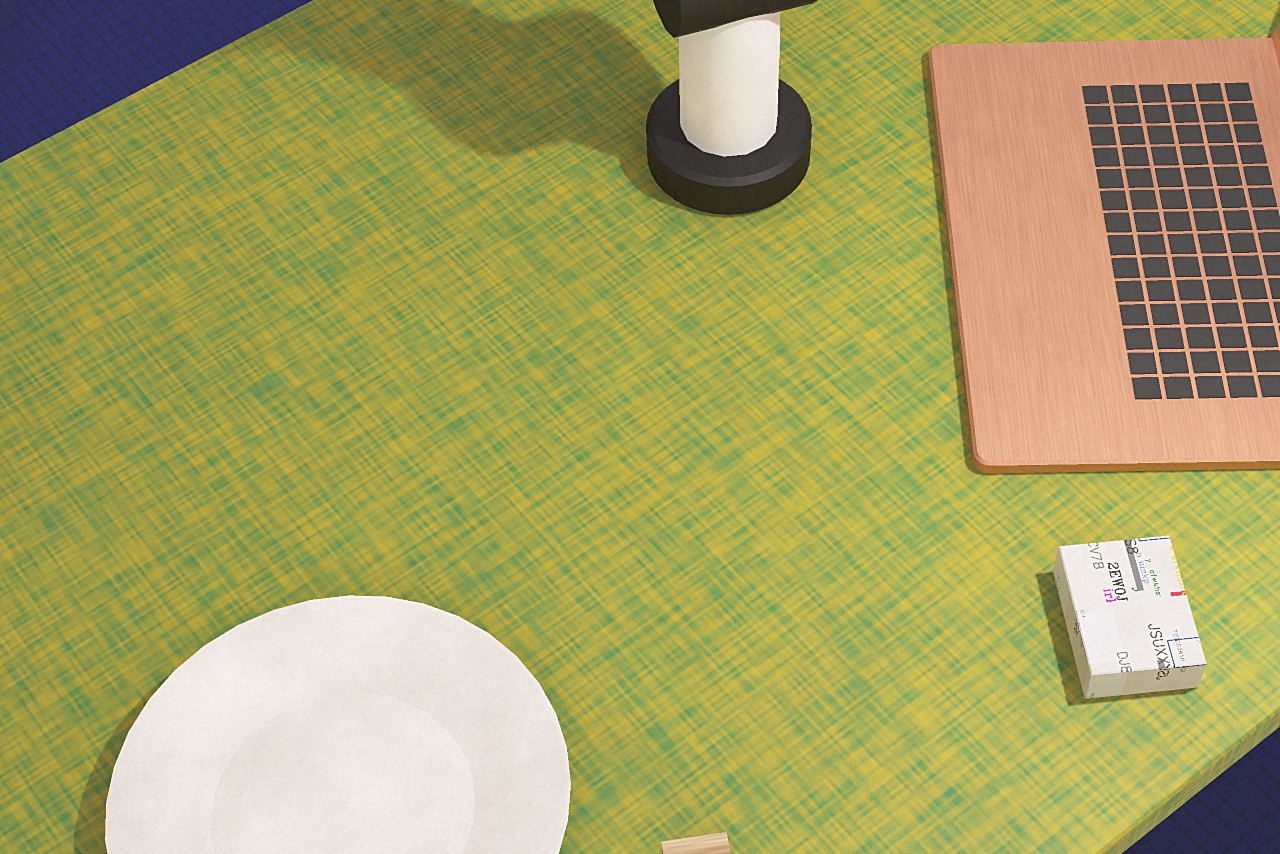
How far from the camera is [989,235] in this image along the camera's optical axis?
54.75 inches

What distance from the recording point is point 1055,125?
144.6cm

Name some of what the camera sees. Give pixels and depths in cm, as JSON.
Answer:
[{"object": "box", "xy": [1128, 617], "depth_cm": 120.3}]

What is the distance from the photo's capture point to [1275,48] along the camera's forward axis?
1482 mm

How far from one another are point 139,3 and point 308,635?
1.709 metres

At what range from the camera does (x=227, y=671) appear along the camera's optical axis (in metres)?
1.212

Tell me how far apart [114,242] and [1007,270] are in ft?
1.890

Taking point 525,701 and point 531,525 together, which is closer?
point 525,701

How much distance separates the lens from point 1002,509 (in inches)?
50.42

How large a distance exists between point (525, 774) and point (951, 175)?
505 mm

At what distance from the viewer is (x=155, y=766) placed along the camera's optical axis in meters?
1.178

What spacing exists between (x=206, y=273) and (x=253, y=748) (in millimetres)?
352

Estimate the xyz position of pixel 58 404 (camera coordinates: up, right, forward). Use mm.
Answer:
(14, -358, 1346)

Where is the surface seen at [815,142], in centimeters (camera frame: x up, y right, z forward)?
(19.0, 11.7, 145.9)

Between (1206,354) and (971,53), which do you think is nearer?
(1206,354)

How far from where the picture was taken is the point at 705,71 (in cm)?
135.1

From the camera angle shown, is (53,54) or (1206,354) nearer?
(1206,354)

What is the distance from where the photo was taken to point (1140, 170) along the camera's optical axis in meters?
1.419
